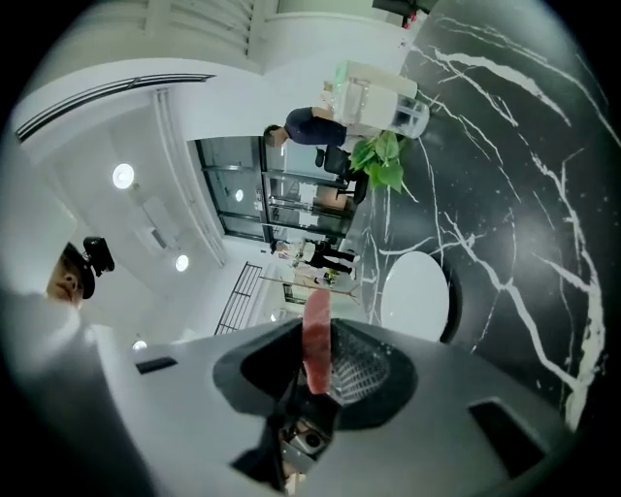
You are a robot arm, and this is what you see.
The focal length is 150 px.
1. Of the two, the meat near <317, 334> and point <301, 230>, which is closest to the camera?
the meat near <317, 334>
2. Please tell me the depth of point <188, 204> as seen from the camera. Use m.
around 3.38 metres
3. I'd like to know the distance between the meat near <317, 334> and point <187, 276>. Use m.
around 6.39 metres
